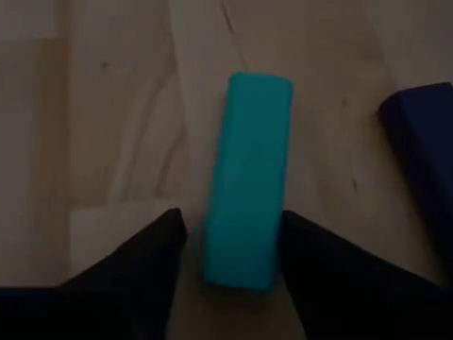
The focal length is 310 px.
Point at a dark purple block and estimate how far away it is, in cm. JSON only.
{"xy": [443, 161], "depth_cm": 9.7}
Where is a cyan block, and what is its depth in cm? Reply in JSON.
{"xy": [245, 179], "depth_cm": 8.8}
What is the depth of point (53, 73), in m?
0.110
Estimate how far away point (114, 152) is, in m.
0.102
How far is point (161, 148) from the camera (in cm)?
10.0
